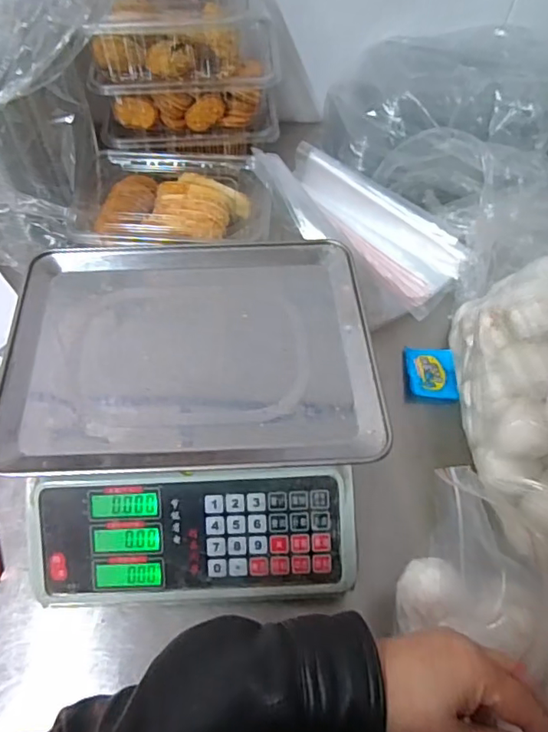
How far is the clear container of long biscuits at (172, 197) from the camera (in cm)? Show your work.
Opposite edges: (78, 197), (272, 198)
Actual span ≈ 24.9 cm
Span in the image = √((272 − 78)² + (198 − 197)²) = 194 px
Focal length ≈ 540 px
Distance = focal length × actual span / span in the image = 540 × 24.9 / 194 = 69.3 cm
